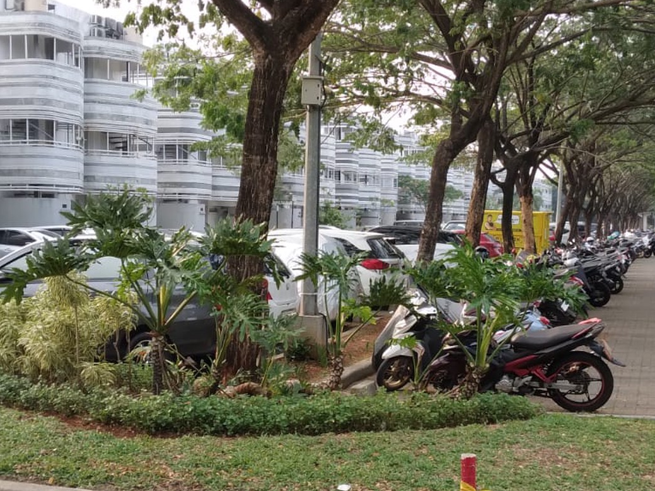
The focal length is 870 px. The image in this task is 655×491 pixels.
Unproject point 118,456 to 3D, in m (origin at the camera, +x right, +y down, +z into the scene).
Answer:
(-1.40, 1.41, 5.90)

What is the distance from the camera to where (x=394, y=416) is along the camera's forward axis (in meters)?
6.89

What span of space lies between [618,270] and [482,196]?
182 inches

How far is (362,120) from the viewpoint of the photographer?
2137 centimetres

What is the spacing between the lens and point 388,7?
15951 millimetres

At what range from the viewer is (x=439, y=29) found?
1642 cm

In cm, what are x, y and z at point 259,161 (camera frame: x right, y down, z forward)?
(-65, -81, 838)

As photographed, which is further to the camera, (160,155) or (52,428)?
(160,155)

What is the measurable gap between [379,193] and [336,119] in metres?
51.5

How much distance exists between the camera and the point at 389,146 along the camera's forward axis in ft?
73.6

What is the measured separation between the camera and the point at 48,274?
7078 mm

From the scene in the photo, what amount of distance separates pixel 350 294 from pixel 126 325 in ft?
6.75

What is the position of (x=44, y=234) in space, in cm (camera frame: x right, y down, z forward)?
(-778, -30, 2424)

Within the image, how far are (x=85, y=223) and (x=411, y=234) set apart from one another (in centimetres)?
2276

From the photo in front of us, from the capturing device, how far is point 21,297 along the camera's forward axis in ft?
22.9

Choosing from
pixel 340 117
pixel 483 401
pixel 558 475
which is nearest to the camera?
pixel 558 475

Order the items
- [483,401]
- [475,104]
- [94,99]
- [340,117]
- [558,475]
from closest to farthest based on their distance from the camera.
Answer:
[558,475], [483,401], [475,104], [340,117], [94,99]

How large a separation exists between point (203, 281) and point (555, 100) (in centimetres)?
1829

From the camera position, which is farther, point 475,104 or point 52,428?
point 475,104

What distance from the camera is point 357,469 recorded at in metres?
5.64

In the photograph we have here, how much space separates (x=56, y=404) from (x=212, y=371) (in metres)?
1.28

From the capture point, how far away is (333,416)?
6.74 metres

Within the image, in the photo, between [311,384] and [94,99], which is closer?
[311,384]
